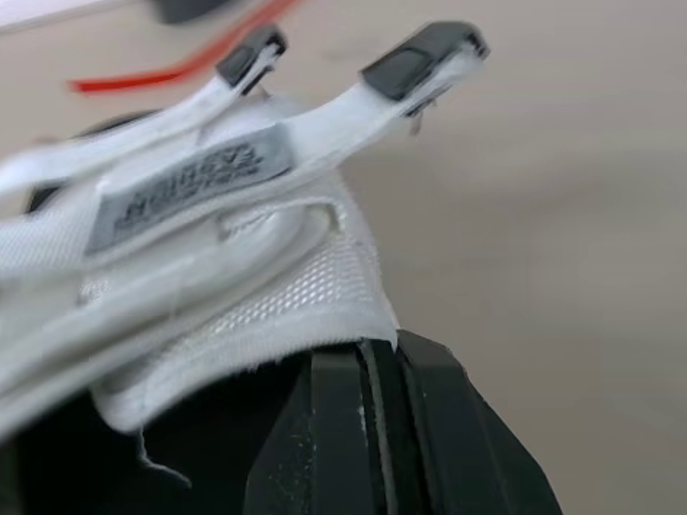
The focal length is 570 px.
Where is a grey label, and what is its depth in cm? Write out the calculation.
Pixel: (249, 160)
Endpoints: (93, 226), (289, 143)
Size in the image = √((289 - 93)² + (226 - 143)²) = 213 px
Actual size ≈ 4.1 cm
Distance = focal length · actual size / size in the image = 570 · 4.1 / 213 = 11.0 cm
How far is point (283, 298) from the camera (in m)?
0.094
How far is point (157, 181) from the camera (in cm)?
11.2
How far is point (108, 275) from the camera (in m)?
0.102
